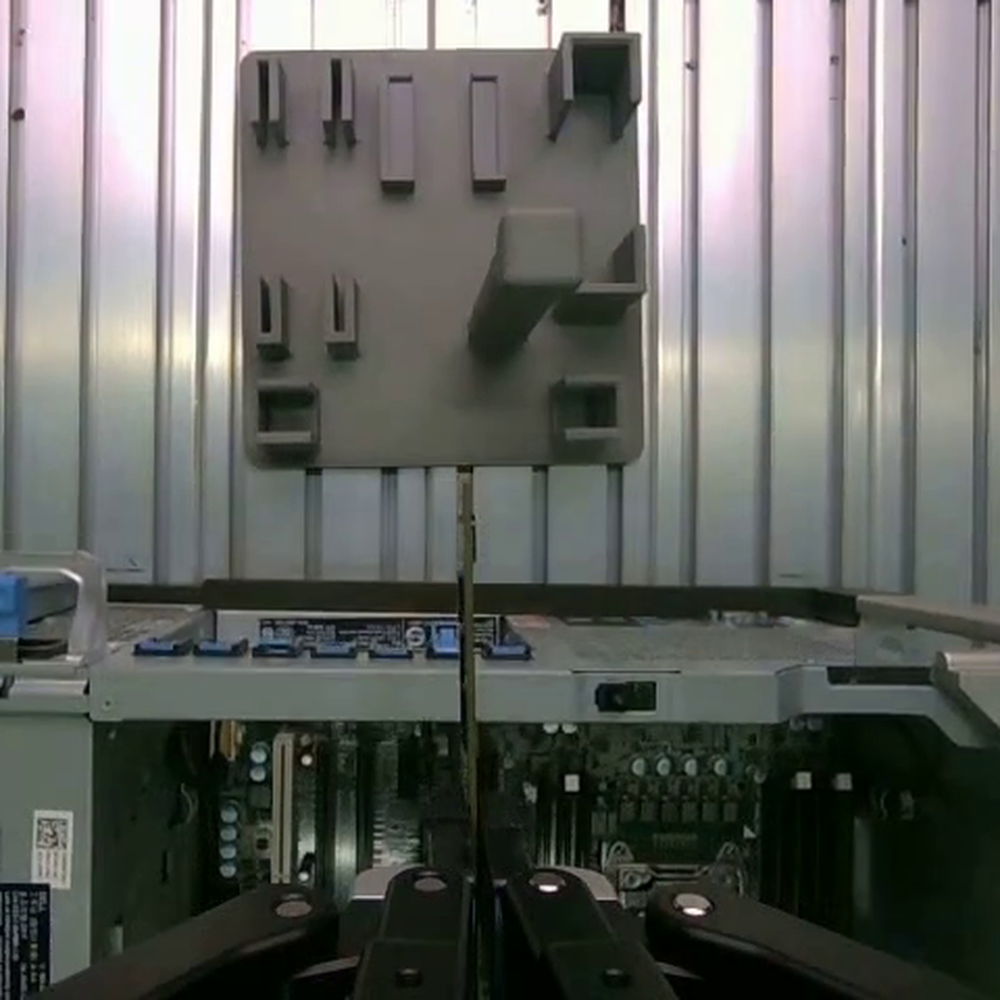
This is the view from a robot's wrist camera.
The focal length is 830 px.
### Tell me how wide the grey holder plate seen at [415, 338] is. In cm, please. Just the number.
20.3

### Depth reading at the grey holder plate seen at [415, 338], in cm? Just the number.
42.8

